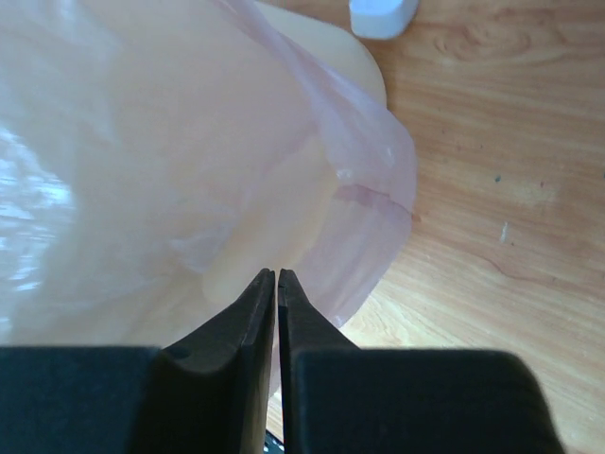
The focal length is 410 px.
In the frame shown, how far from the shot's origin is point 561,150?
19.4cm

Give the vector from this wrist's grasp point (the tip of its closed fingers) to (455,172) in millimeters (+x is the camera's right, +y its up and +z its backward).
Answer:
(95, 49, -79)

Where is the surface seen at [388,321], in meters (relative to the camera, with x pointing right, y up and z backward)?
(0.059, -0.064, -0.281)

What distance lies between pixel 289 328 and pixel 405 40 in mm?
197

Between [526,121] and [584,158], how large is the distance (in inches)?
1.22

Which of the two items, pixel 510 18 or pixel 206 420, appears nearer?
pixel 206 420

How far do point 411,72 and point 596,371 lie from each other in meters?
0.184

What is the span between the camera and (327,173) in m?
0.224

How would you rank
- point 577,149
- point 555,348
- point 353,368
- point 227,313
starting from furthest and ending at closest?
point 555,348 > point 577,149 > point 227,313 > point 353,368

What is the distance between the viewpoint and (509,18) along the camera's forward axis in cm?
19.5

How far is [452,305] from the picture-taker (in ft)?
0.816

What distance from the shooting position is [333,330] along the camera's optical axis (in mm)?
89

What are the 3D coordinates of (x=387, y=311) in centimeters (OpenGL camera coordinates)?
(5.8, -5.8, -27.9)

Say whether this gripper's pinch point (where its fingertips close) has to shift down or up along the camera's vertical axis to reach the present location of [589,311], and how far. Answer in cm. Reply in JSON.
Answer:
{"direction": "down", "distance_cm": 2.3}

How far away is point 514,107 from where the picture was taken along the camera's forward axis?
0.202 metres

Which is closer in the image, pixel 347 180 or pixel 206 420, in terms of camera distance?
pixel 206 420

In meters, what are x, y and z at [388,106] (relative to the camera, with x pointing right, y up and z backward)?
(0.051, 0.072, -0.243)

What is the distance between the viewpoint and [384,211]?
236 millimetres

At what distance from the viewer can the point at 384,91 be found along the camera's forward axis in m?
0.237

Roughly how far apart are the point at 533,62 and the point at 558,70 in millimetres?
11

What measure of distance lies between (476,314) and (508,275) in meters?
0.031

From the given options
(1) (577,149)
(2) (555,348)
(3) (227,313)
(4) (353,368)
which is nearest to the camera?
(4) (353,368)

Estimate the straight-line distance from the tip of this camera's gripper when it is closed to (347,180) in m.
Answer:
0.097

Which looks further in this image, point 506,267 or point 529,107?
point 506,267

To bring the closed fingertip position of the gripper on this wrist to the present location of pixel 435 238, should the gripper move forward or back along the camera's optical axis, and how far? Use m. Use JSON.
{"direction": "forward", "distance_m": 0.096}

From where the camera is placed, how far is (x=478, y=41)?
205mm

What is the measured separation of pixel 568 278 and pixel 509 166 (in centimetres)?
6.3
